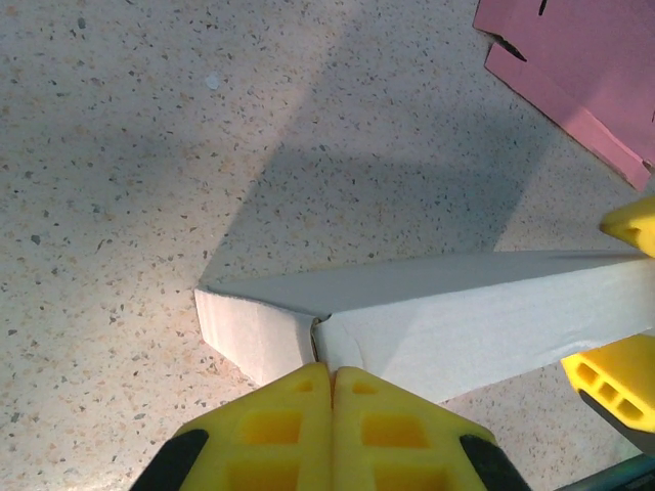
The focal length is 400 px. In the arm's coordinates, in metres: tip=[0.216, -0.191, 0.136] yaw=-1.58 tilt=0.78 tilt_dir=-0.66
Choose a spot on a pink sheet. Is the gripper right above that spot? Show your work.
Pink sheet: at (587, 72)
Where the gripper would land: (262, 362)
Offset right in the image: about 0.341 m
Offset up in the image: about 0.235 m
Image right, in the arm's axes = (cos(yaw), sin(yaw)) = (cos(-1.58), sin(-1.58)) = (-0.009, -1.000)
Image up, in the arm's axes = (-sin(yaw), cos(yaw)) = (1.000, -0.009)
Move = offset right * image right + offset up * image up = 0.341 * (-0.009, -1.000) + 0.235 * (1.000, -0.009) = (0.232, -0.343) m
Goal = tip + move = (0.216, -0.191) + (0.232, -0.343) = (0.448, -0.534) m
Length of the move = sqrt(0.232^2 + (-0.343)^2) = 0.414 m
Lined up (within 0.02 m)? 0.414 >= 0.02, so no
